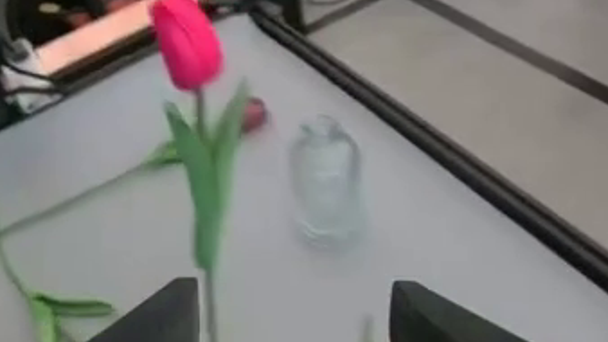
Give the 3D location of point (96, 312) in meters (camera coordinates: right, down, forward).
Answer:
(-0.190, 0.129, 0.507)

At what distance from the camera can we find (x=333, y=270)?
1.697 feet

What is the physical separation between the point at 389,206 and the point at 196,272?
0.192 meters

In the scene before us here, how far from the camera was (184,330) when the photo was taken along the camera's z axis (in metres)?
0.083

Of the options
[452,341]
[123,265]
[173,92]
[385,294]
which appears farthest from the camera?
[173,92]

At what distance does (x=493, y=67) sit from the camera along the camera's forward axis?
205.5 cm

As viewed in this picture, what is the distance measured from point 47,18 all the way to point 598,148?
173.1cm

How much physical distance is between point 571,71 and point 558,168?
17.86 inches

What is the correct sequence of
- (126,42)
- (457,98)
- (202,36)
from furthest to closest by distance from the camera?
(457,98), (126,42), (202,36)

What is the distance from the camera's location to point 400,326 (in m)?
0.101

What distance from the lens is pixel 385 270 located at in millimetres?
512

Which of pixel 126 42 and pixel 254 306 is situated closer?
pixel 254 306

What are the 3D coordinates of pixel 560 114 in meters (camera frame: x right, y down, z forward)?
(0.770, -0.169, 1.857)

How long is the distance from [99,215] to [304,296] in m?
0.242

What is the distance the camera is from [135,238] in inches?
22.31

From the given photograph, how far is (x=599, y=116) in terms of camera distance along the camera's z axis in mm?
1840

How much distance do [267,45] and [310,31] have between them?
163.7 cm

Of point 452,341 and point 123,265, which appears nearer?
point 452,341

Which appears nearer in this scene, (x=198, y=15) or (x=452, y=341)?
(x=452, y=341)

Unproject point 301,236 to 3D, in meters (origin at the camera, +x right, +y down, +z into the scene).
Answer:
(-0.004, 0.062, 0.548)

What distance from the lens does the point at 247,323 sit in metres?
0.489

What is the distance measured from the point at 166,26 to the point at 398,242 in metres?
0.336

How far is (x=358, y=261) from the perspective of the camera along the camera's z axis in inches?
20.56
